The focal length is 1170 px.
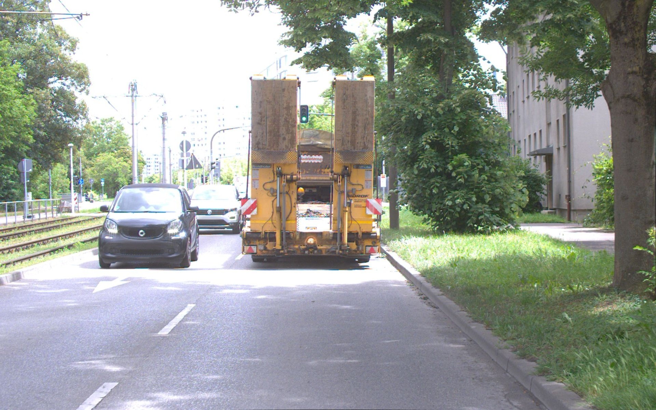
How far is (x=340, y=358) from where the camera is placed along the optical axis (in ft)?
34.6

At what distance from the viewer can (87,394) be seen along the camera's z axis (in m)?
8.60

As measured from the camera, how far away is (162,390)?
350 inches

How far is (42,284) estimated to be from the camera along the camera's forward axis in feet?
58.2

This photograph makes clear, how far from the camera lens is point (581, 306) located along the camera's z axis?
12279mm

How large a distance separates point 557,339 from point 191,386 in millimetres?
3251

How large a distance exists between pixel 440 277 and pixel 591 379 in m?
9.28

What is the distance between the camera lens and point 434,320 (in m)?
13.4

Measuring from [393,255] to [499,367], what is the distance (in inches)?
580

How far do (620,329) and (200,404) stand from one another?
14.0 feet

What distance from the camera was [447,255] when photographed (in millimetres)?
22096

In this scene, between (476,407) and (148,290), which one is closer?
(476,407)

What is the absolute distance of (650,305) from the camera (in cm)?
1187

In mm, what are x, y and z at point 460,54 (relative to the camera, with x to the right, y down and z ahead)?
(3505, -3793, 30450)

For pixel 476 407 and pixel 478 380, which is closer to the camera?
pixel 476 407

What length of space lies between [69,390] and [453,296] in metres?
7.18

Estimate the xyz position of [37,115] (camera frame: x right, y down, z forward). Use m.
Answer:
(-19.31, -5.68, 78.48)

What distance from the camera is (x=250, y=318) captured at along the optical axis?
1369 centimetres

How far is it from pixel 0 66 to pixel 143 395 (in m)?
67.3

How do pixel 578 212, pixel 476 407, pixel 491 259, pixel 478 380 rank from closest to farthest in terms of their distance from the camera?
1. pixel 476 407
2. pixel 478 380
3. pixel 491 259
4. pixel 578 212

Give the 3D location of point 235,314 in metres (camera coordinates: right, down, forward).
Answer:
(-1.09, 1.35, 14.03)

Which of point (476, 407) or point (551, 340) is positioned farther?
point (551, 340)

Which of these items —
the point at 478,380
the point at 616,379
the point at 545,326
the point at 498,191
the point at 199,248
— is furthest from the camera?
the point at 498,191
